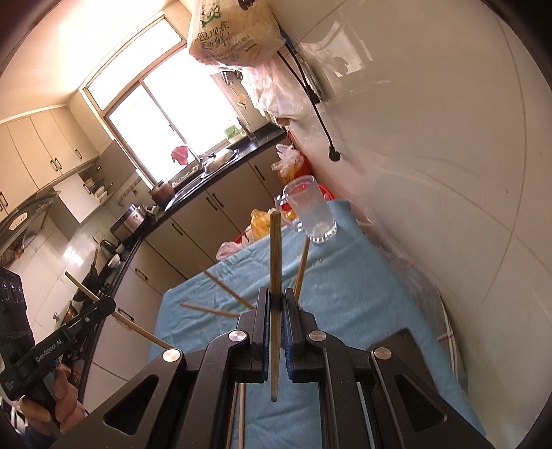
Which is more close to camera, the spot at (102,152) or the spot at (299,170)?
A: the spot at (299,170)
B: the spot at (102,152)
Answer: A: the spot at (299,170)
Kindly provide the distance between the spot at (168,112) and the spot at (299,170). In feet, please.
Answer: 5ft
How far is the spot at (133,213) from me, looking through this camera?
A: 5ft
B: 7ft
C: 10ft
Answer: A: 5ft
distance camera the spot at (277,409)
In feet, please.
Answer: 1ft
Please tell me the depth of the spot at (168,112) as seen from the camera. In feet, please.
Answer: 5ft
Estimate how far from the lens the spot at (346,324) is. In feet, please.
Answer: 1ft
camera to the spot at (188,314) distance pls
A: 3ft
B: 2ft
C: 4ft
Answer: B: 2ft
